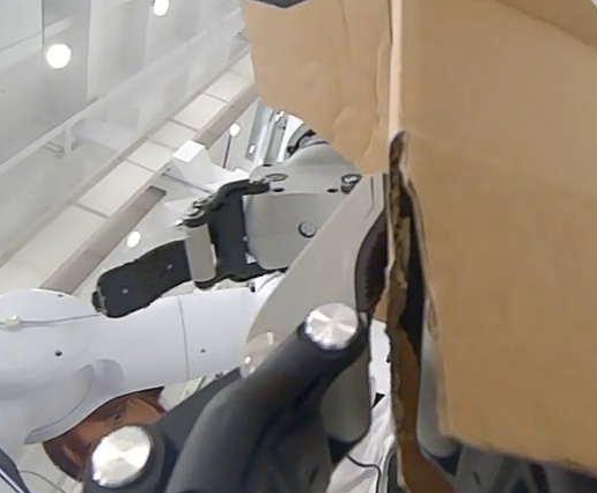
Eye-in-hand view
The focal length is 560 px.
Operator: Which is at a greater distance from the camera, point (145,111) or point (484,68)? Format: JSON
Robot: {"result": "point (145,111)"}
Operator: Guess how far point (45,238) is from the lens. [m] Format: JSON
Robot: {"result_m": 5.458}
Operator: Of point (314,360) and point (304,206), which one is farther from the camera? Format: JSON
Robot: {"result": "point (304,206)"}
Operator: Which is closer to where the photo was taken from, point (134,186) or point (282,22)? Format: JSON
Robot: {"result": "point (282,22)"}
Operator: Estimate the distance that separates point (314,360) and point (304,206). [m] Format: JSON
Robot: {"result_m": 0.171}
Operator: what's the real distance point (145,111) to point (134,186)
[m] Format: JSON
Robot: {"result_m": 0.942}
